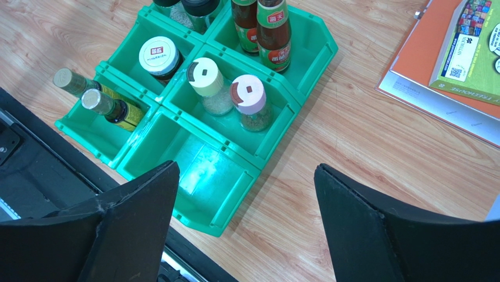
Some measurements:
Determine the left-right offset of the white-capped jar at (x=209, y=83) from the fingertips. Round it. It's 2 inches left.
How far in front of the tool tip does the white-capped jar at (x=209, y=83) sit along the tool axis, ignoring sideways offset? Round it. 8 inches in the pointing direction.
